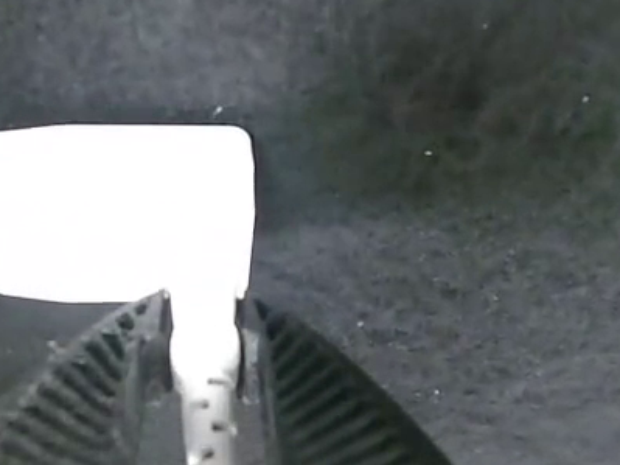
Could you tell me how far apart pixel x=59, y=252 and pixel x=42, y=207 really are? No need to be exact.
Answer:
1 cm or so.
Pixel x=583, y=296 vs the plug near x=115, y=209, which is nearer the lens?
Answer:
The plug near x=115, y=209 is nearer.
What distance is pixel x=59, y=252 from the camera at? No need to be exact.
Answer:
12 cm.
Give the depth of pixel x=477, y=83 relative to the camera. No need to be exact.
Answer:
Roughly 12 cm.
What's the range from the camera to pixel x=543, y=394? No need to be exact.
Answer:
The camera is 19 cm from pixel x=543, y=394.
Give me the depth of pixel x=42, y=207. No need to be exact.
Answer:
Depth: 12 cm.
